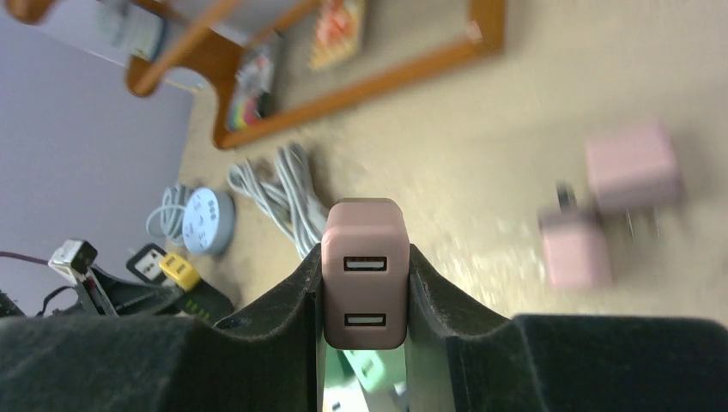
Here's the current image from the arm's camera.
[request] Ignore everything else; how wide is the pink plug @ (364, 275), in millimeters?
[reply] 25 mm wide.
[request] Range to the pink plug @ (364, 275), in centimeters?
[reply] I'd say 10.8 cm.
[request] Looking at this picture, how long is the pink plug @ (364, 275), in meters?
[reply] I'd guess 0.051 m.
